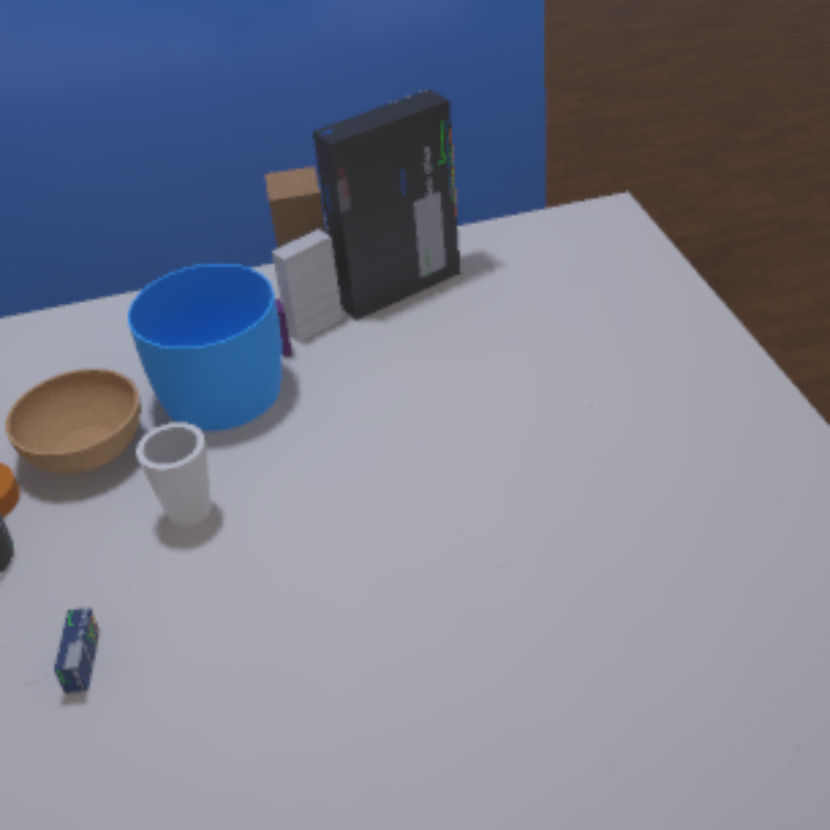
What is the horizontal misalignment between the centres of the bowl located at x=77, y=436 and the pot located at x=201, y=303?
~5.1 inches
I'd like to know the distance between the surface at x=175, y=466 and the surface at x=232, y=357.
~4.8 inches
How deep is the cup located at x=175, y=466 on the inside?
~2.5 inches
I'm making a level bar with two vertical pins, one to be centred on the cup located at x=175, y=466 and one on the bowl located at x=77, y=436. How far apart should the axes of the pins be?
~5.2 inches
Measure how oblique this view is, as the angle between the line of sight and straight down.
~49 degrees
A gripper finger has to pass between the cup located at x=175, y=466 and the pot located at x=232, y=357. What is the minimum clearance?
~2.4 inches
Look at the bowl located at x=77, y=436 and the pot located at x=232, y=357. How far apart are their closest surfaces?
~0.5 inches
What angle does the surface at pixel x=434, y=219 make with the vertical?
~0 degrees
